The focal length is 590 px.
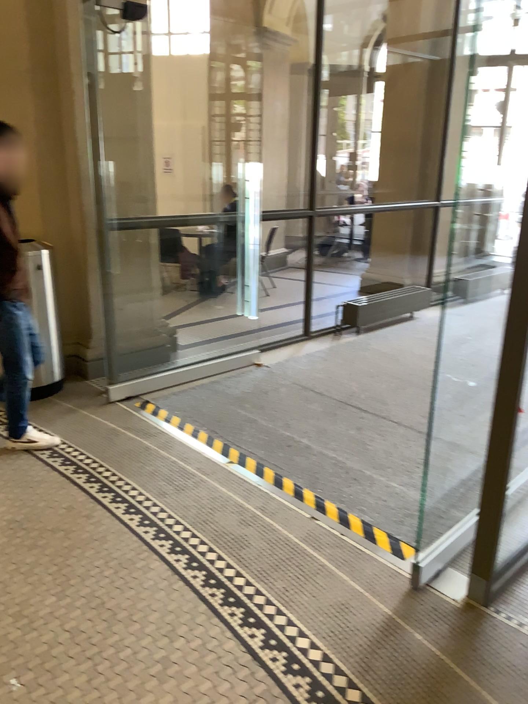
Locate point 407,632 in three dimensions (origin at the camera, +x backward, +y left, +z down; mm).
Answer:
(-2021, -489, 974)

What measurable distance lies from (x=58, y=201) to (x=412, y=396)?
9.34 feet

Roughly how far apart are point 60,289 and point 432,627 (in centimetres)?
339

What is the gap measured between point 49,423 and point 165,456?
0.85m

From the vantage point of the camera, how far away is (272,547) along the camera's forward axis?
2461 mm

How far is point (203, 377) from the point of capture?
4.47 metres

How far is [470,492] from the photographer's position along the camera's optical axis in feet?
9.38

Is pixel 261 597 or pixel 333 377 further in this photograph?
pixel 333 377

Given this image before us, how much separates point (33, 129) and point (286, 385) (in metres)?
2.50

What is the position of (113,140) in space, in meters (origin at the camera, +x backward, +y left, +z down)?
(-4.08, 1.06, -1.46)

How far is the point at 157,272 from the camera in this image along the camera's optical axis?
486cm

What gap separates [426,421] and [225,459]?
135cm

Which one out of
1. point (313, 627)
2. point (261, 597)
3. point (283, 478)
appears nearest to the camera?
point (313, 627)

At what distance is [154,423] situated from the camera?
11.8ft

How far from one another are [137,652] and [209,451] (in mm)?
1409

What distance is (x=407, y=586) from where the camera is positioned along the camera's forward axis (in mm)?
2232

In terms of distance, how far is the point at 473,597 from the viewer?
2.14 meters

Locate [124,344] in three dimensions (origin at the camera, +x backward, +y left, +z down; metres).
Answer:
(-4.59, 1.11, -0.05)

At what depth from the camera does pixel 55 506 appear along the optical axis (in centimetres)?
272

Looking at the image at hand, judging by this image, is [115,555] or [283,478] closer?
[115,555]

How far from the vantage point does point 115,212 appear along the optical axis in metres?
4.18

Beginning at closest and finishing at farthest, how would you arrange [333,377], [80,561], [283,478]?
[80,561] < [283,478] < [333,377]

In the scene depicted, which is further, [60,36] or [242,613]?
[60,36]
